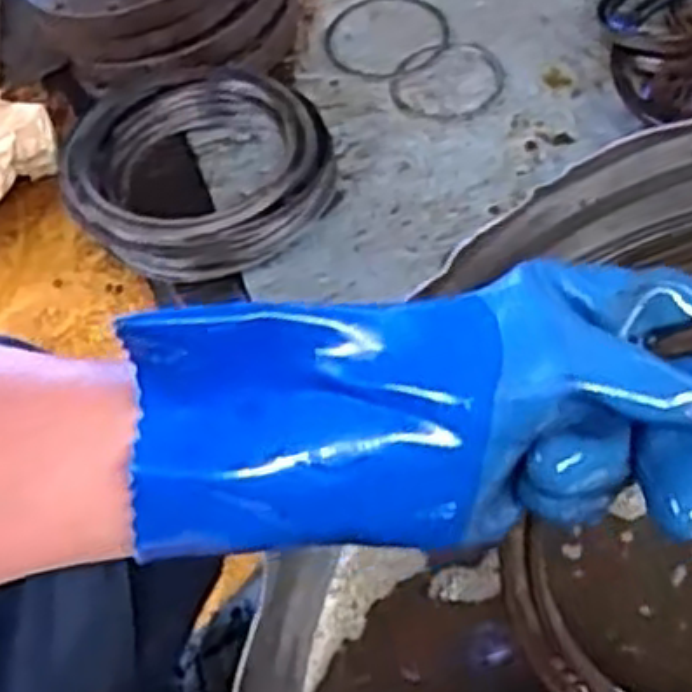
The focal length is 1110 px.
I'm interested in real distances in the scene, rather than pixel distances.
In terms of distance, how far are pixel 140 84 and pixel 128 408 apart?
0.699 meters

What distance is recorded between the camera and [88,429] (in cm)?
34.5

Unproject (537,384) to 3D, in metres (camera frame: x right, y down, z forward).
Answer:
(0.056, 0.011, 0.330)

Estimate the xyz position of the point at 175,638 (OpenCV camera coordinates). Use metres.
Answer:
(-0.088, 0.148, 0.613)

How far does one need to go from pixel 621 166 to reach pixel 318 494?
0.252 m

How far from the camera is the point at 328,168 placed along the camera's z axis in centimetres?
92.0

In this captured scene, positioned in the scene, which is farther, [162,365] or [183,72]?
[183,72]

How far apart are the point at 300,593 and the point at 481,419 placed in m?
0.176

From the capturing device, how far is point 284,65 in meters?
1.054

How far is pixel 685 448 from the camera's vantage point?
0.344 metres

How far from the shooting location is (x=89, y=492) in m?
0.344

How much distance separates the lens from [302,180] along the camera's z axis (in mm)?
899

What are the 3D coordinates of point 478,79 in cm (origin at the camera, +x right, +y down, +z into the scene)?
(12.8, -25.5, 103.7)

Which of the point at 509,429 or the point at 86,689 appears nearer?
the point at 509,429

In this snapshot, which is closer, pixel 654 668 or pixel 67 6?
pixel 654 668

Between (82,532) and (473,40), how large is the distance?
2.687ft

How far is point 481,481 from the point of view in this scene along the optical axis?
1.145ft

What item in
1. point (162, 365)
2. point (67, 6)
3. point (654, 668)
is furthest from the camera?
point (67, 6)

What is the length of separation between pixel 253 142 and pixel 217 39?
10.2 cm

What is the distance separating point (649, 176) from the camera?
1.751 ft

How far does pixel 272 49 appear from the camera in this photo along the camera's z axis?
1.033 m

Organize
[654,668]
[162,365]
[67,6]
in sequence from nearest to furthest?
[162,365] → [654,668] → [67,6]

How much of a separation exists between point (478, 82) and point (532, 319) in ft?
2.392
